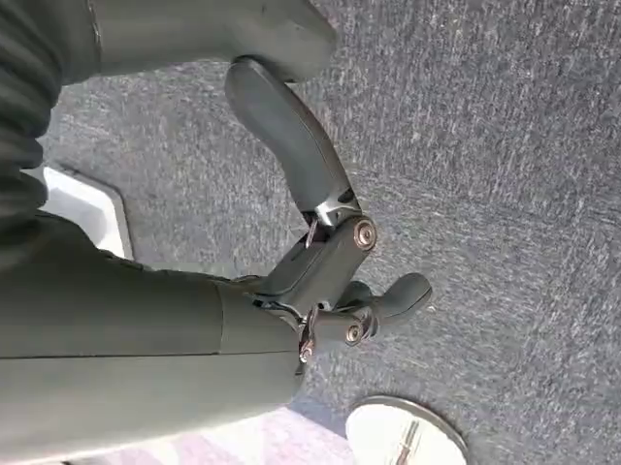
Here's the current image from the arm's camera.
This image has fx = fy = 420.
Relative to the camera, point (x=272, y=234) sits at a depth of 36.7 inches.
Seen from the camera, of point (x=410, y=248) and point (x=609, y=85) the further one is point (x=410, y=248).
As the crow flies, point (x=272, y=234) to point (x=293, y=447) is 29.7 inches.
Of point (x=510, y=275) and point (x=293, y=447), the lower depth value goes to point (x=510, y=275).
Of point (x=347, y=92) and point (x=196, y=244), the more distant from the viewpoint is point (x=196, y=244).
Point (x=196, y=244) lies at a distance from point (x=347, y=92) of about 23.4 inches.
